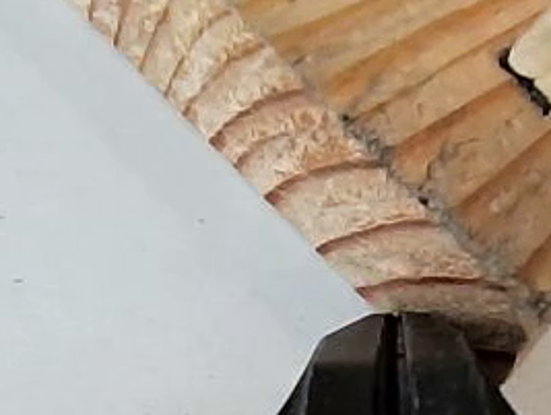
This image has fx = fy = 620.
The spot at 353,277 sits 10 cm from the camera.
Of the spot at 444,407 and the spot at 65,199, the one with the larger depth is the spot at 65,199.
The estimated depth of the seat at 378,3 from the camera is 10 cm.
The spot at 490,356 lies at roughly 9 cm from the camera.
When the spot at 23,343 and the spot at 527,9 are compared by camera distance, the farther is the spot at 527,9.
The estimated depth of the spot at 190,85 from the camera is 11 cm.
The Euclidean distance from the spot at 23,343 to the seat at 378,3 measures 7 cm.
